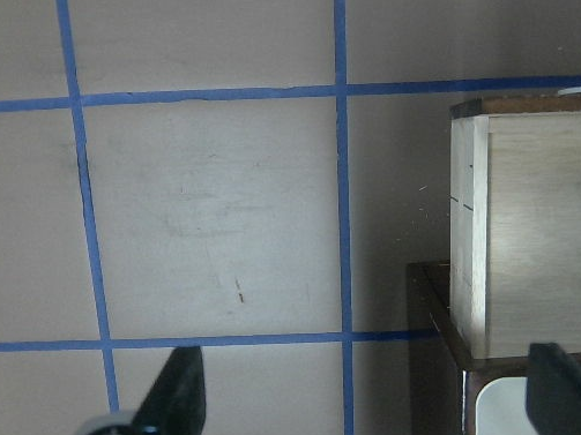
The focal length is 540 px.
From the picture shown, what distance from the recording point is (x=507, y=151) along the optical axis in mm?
361

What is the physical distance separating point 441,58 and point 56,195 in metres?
0.375

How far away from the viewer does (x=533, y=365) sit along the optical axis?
136mm

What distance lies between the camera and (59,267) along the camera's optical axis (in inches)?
21.03

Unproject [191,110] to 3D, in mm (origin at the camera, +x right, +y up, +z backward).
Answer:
(-89, 97, -494)

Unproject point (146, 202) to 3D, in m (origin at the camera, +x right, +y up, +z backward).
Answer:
(-0.134, 0.014, -0.515)

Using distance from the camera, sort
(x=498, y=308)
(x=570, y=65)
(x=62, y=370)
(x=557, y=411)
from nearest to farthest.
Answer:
(x=557, y=411), (x=498, y=308), (x=570, y=65), (x=62, y=370)

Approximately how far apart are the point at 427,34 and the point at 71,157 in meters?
0.341

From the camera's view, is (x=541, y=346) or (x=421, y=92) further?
(x=421, y=92)

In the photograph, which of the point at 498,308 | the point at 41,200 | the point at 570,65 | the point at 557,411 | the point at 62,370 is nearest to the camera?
the point at 557,411

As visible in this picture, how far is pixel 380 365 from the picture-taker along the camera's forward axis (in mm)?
531

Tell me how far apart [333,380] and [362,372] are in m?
0.030

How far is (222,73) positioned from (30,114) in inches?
7.06

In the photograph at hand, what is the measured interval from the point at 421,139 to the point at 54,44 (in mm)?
336

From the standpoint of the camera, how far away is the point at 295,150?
1.623ft

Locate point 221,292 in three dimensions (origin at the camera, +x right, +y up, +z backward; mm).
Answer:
(-67, -73, -528)

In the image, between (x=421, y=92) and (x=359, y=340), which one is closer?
(x=421, y=92)

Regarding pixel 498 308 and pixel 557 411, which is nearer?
pixel 557 411

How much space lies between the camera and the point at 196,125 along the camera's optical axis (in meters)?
0.497

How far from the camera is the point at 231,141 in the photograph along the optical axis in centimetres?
49.7

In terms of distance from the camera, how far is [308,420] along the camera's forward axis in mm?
549

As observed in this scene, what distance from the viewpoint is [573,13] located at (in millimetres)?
452

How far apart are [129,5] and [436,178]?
31.1 cm
